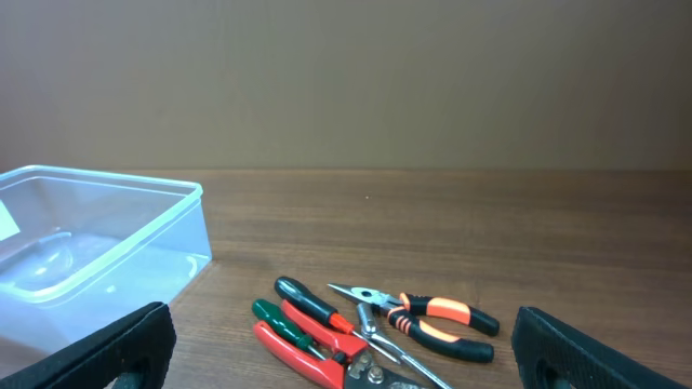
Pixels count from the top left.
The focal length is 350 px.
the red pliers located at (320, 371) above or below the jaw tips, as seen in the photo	Below.
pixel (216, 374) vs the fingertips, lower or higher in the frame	Lower.
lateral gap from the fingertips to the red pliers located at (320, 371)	Left: 0.7 inches.
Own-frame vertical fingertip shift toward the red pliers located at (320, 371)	Down.
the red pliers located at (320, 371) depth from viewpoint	10.7 inches.
